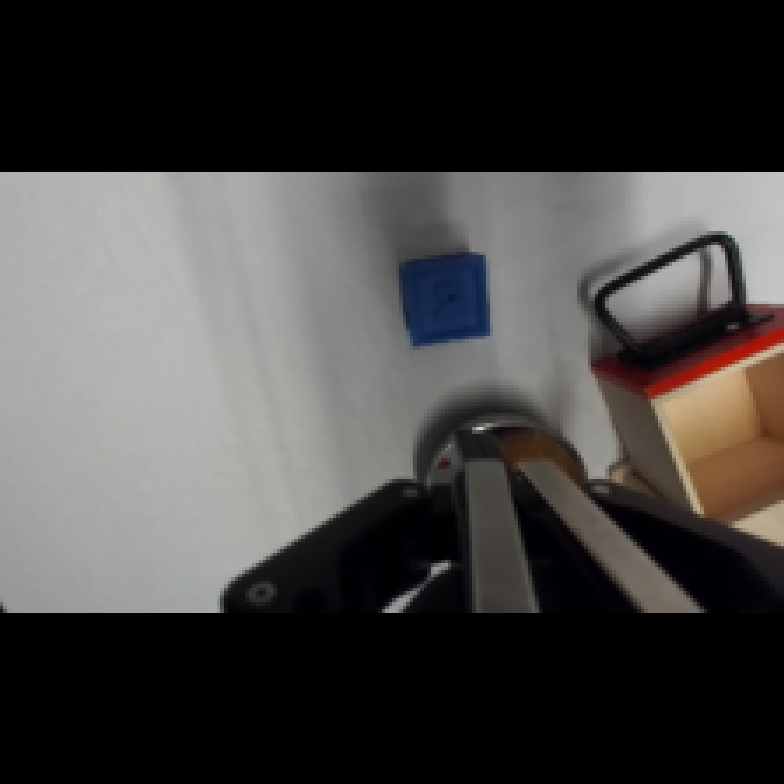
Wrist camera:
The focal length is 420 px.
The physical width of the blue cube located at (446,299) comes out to 2.2 inches.
